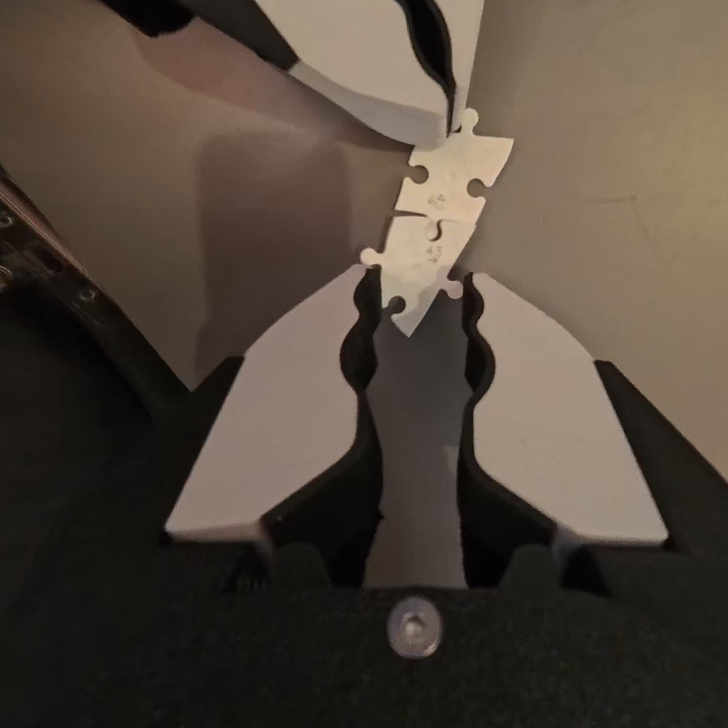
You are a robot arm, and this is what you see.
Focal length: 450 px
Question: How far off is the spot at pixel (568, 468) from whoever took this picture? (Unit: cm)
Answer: Maybe 7.0 cm.

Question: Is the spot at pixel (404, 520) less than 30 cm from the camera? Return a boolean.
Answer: true

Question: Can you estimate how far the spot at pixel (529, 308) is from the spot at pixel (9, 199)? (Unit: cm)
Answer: My estimate is 20.4 cm.

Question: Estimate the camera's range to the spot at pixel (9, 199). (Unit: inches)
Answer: 7.5 in or so.

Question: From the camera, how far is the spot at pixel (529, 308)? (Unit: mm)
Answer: About 103 mm.

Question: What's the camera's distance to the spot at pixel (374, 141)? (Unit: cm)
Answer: Close to 13.6 cm.

